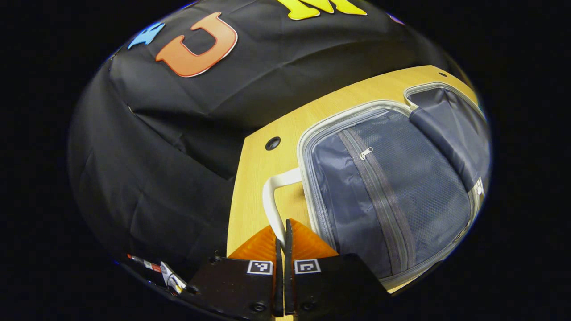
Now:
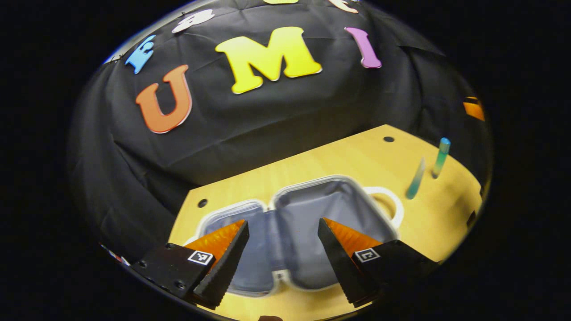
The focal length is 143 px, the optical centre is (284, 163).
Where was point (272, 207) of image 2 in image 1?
[415, 106]
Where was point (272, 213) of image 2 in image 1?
[420, 112]
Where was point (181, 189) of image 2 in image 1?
[232, 142]
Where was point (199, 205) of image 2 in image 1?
[267, 147]
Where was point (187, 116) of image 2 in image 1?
[233, 46]
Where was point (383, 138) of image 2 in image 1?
[438, 73]
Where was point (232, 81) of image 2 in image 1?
[286, 11]
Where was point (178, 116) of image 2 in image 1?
[220, 50]
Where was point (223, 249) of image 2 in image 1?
on the gripper
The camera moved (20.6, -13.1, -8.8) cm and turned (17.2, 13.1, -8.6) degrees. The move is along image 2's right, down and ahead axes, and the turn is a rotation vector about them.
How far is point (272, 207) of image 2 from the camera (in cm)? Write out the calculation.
In image 1: (415, 106)
Lens distortion: too large to triangulate
Depth by eye: about 29.4 cm
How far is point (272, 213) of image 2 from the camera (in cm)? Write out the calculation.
In image 1: (420, 112)
Lens distortion: too large to triangulate
Depth by eye: about 27.8 cm
